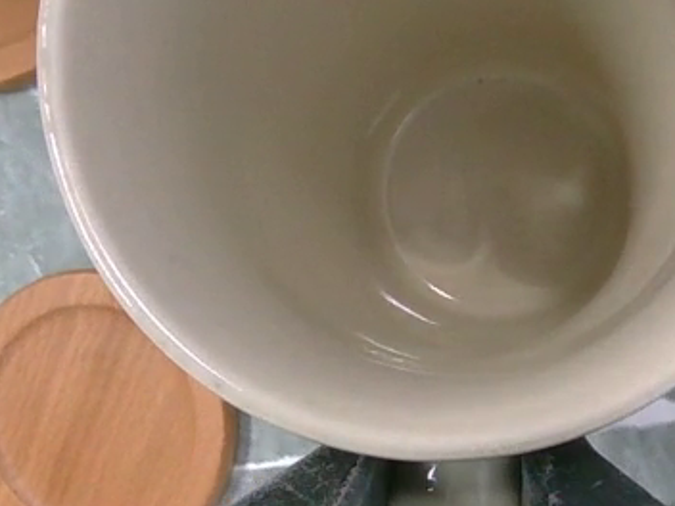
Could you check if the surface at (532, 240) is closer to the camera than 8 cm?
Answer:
no
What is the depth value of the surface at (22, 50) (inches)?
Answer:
10.7 in
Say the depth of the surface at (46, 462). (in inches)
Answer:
10.7 in
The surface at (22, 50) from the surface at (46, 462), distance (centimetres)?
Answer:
12.4 cm
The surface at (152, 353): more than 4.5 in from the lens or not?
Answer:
yes
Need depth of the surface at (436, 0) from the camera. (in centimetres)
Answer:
15.6 cm
